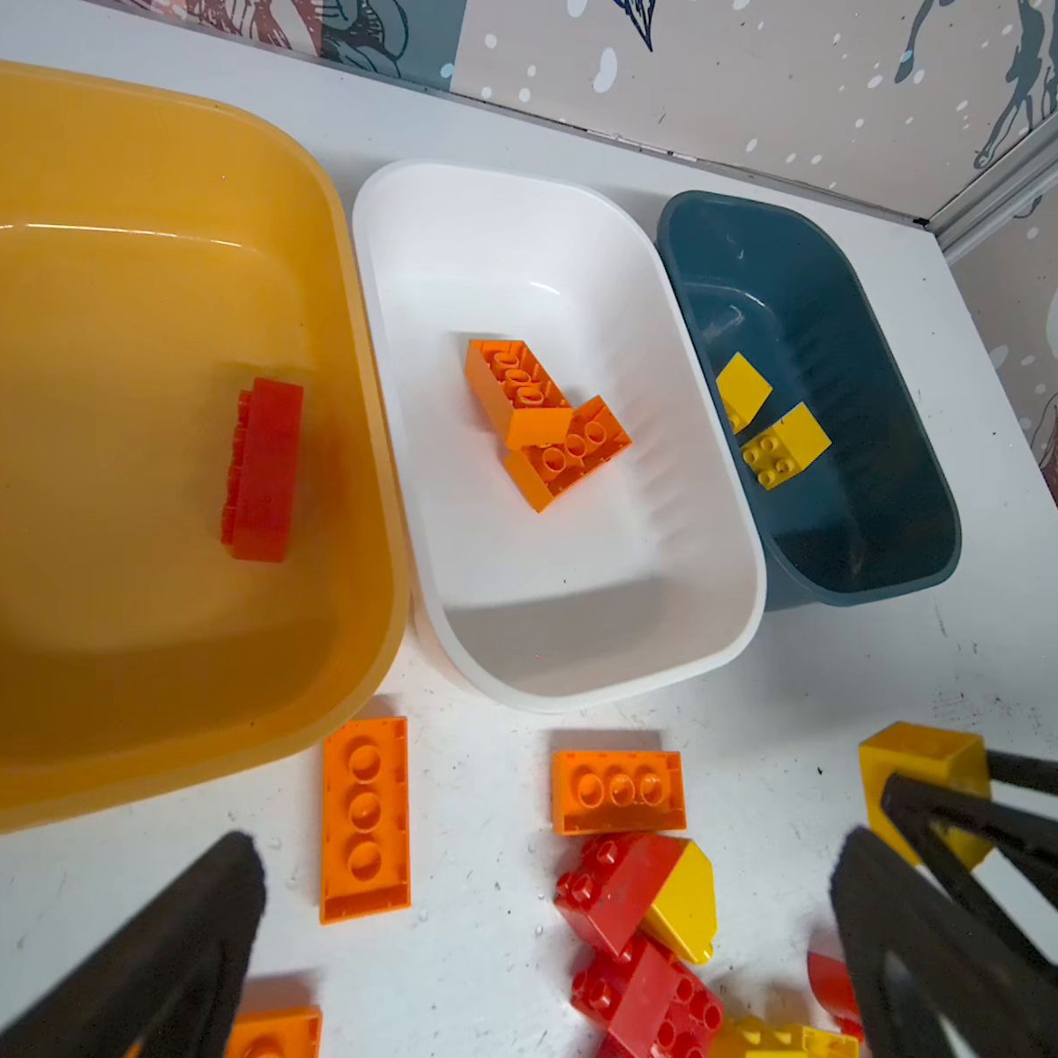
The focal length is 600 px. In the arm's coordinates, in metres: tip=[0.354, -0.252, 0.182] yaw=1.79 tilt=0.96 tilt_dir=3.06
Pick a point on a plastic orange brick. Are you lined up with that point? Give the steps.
Plastic orange brick: at (368, 861)
Going straight down, the gripper lands at: (372, 831)
Offset right in the image ≈ 0.000 m
Offset up in the image ≈ -0.009 m
Image right, in the arm's axes = (cos(yaw), sin(yaw)) = (cos(1.79), sin(1.79)) = (-0.217, 0.976)
Image up, in the arm's axes = (-sin(yaw), cos(yaw)) = (-0.976, -0.217)
Move = offset right × image right + offset up × image up = 0.000 × (-0.217, 0.976) + (-0.009) × (-0.976, -0.217) = (0.009, 0.002) m
Target = tip + move = (0.354, -0.252) + (0.009, 0.002) = (0.363, -0.250) m
Distance to move = √(0.009² + 0.002²) = 0.009 m
Lined up (within 0.02 m)? 0.009 < 0.02, so yes
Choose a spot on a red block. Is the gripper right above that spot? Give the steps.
Red block: at (268, 409)
Going straight down, the gripper lands at: (372, 831)
Offset right in the image ≈ -0.062 m
Offset up in the image ≈ 0.145 m
Image right, in the arm's axes = (cos(yaw), sin(yaw)) = (cos(1.79), sin(1.79)) = (-0.217, 0.976)
Image up, in the arm's axes = (-sin(yaw), cos(yaw)) = (-0.976, -0.217)
Move = offset right × image right + offset up × image up = -0.062 × (-0.217, 0.976) + 0.145 × (-0.976, -0.217) = (-0.128, -0.092) m
Target = tip + move = (0.354, -0.252) + (-0.128, -0.092) = (0.226, -0.344) m
Distance to move = √((-0.128)² + (-0.092)²) = 0.158 m
Lined up (within 0.02 m)? 0.158 ≥ 0.02, so no
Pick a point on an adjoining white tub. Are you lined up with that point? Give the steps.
Adjoining white tub: at (579, 604)
Going straight down, the gripper lands at: (372, 831)
Offset right in the image ≈ 0.093 m
Offset up in the image ≈ 0.096 m
Image right, in the arm's axes = (cos(yaw), sin(yaw)) = (cos(1.79), sin(1.79)) = (-0.217, 0.976)
Image up, in the arm's axes = (-sin(yaw), cos(yaw)) = (-0.976, -0.217)
Move = offset right × image right + offset up × image up = 0.093 × (-0.217, 0.976) + 0.096 × (-0.976, -0.217) = (-0.114, 0.070) m
Target = tip + move = (0.354, -0.252) + (-0.114, 0.070) = (0.240, -0.182) m
Distance to move = √((-0.114)² + 0.070²) = 0.134 m
Lined up (within 0.02 m)? 0.134 ≥ 0.02, so no
